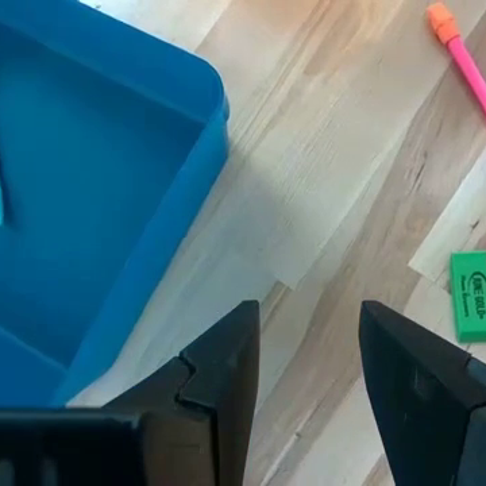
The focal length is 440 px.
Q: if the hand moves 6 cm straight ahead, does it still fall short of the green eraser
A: Yes
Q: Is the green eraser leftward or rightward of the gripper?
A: right
